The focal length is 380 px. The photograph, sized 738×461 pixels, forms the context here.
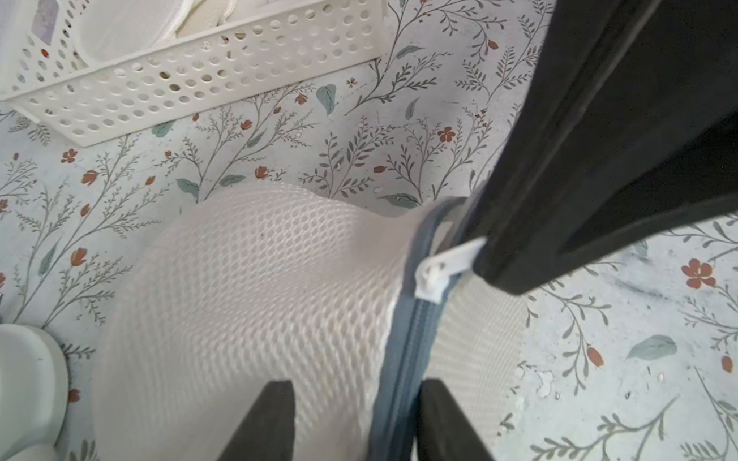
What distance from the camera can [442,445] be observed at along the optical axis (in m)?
0.079

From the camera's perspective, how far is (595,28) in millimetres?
62

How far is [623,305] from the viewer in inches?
10.01

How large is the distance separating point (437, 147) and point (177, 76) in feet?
0.750

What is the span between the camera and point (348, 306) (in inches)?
4.18

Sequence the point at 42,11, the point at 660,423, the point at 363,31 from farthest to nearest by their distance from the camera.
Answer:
the point at 42,11, the point at 363,31, the point at 660,423

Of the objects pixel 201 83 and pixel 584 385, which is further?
pixel 201 83

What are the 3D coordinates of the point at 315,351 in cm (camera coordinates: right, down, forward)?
(-1.5, 3.0, 10.8)

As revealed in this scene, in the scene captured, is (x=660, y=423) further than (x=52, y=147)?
No

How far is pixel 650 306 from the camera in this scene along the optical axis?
25.2 centimetres

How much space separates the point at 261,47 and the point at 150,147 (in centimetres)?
13.8

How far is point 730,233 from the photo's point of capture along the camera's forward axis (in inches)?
10.30

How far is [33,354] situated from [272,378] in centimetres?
24.9

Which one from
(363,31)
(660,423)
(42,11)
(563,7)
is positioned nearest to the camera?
(563,7)

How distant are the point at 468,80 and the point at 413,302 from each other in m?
0.280

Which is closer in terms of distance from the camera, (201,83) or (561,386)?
(561,386)

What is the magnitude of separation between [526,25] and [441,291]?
1.111ft

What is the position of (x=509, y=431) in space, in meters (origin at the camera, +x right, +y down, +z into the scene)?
(0.082, 0.109, 0.240)

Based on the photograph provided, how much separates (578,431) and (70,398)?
1.083 ft

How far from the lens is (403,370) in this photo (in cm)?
9.6

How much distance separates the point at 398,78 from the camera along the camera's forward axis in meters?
0.338

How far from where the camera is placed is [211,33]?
286 mm

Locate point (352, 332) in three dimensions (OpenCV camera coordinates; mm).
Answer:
(-5, 24, 103)
